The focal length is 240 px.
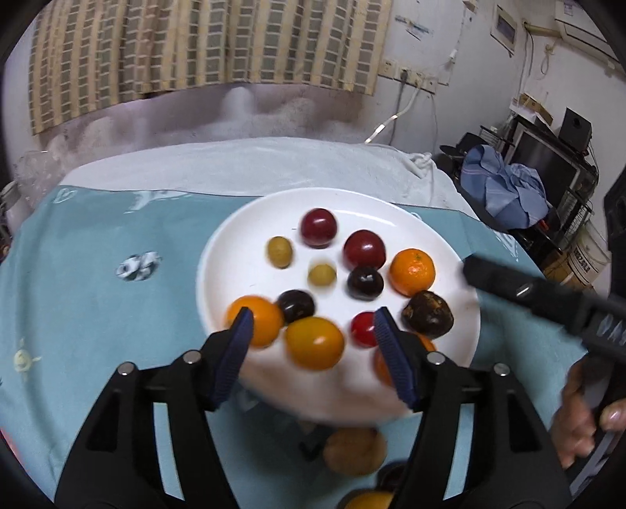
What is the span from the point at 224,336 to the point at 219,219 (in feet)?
0.675

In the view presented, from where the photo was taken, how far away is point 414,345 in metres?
0.081

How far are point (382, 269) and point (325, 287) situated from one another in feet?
0.246

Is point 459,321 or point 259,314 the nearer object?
point 259,314

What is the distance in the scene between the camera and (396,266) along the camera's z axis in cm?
21.1

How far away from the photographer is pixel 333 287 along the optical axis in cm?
21.7

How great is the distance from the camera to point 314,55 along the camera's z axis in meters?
0.589

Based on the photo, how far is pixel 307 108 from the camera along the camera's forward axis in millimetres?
837

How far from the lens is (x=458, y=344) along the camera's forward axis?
0.165 m

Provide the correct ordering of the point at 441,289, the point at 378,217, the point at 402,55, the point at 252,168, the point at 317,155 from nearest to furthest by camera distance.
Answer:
1. the point at 441,289
2. the point at 378,217
3. the point at 252,168
4. the point at 317,155
5. the point at 402,55

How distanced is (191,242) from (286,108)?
79.7 cm

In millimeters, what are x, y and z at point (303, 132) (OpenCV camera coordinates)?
(-35, -475, 908)

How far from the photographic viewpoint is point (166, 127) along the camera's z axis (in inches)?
28.16

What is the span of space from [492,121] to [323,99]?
1057mm

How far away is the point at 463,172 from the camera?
84.1 centimetres

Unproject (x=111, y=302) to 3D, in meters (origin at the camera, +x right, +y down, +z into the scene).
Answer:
(-0.186, 0.050, 0.161)

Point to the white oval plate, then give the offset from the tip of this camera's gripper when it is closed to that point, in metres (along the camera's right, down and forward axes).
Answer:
(243, 219), offset (-0.069, -0.063, 0.101)

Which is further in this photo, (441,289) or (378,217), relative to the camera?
(378,217)
